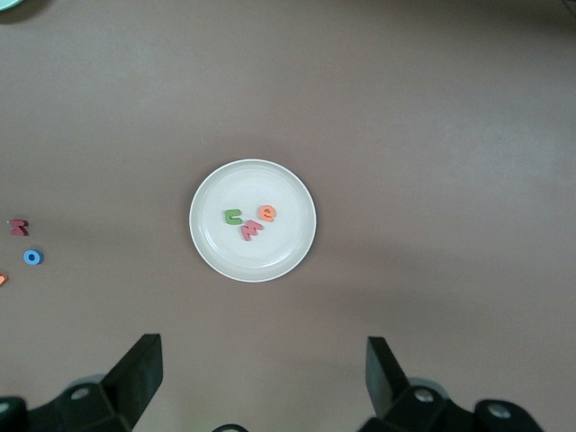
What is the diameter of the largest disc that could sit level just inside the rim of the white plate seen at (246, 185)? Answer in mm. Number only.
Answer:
189
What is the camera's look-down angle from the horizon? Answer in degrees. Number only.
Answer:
79
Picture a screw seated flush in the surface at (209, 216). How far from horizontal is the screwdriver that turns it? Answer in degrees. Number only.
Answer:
78
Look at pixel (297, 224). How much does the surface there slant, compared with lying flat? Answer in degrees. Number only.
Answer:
17
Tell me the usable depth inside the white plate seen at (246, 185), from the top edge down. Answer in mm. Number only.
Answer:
16
